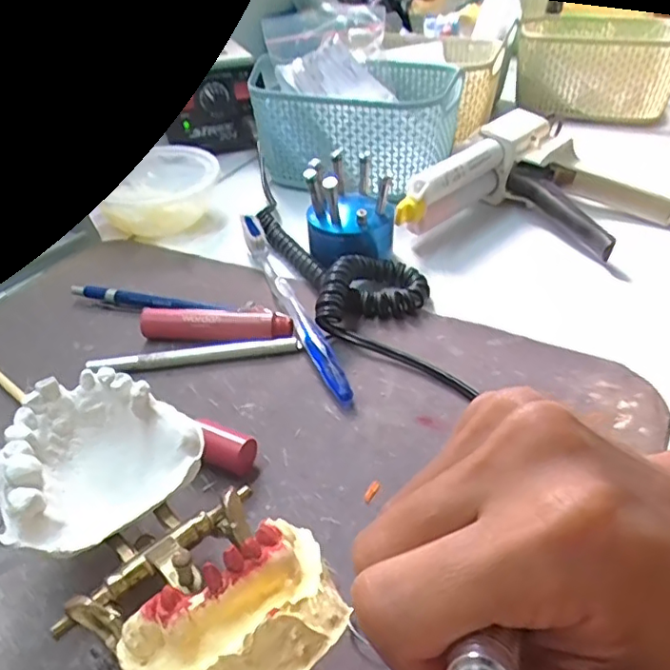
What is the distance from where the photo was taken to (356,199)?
410 millimetres

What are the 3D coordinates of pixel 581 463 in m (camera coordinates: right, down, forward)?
(0.055, 0.029, 0.131)

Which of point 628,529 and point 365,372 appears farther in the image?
point 365,372

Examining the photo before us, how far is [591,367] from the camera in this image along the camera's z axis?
0.314 meters

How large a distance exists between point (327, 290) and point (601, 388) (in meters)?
0.155

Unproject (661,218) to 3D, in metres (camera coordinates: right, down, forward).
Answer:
(0.240, -0.086, 0.433)

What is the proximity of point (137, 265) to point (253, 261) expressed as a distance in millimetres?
83

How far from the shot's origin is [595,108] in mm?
602

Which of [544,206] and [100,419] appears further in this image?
[544,206]

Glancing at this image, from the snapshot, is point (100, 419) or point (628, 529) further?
point (100, 419)

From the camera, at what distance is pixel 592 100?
0.600 m

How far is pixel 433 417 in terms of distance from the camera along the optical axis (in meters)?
0.292

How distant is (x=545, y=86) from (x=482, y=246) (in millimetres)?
263

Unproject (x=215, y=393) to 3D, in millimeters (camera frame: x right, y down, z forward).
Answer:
(-63, 31, 311)

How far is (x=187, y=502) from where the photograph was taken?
0.848 ft

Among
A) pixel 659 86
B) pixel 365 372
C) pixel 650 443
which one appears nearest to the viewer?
pixel 650 443

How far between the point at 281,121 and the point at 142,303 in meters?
0.198

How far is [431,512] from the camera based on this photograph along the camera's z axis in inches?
5.56

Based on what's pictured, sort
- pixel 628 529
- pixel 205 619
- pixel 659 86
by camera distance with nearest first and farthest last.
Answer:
pixel 628 529
pixel 205 619
pixel 659 86

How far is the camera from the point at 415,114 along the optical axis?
1.409 feet

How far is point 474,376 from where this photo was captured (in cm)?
31.7

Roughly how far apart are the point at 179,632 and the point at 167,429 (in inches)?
3.91

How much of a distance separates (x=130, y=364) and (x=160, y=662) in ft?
0.669
